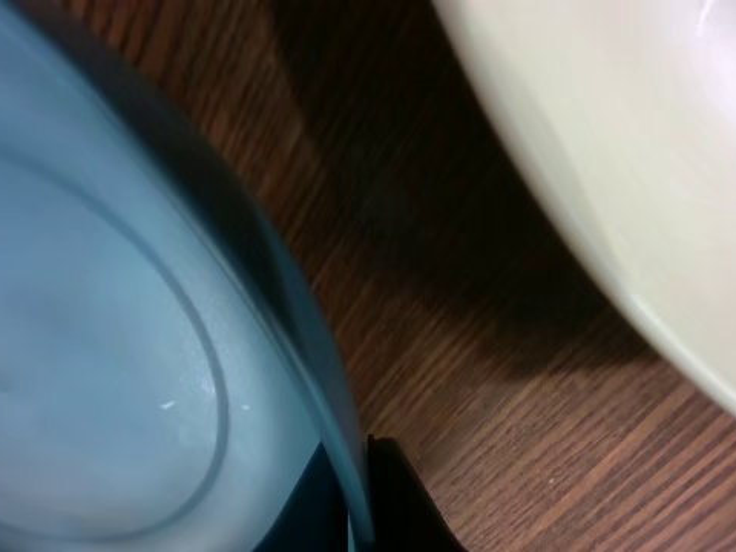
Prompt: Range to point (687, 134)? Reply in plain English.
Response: Around 7.8 cm.

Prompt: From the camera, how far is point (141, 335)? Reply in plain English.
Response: Somewhere near 10.6 cm.

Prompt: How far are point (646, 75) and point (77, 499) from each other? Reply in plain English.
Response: It's about 16.0 cm.

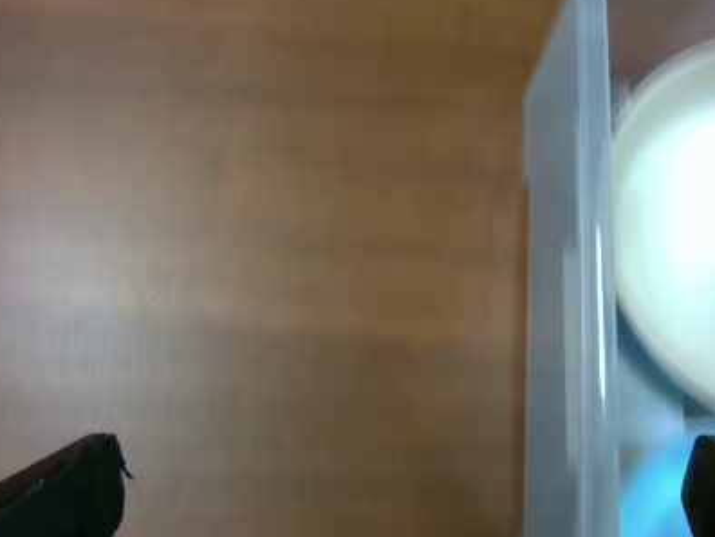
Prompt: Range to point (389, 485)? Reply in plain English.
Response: Around 31.3 cm.

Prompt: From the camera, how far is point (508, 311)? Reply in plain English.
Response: Somewhere near 33.7 cm.

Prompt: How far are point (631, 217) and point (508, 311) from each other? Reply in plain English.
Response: It's about 8.7 cm.

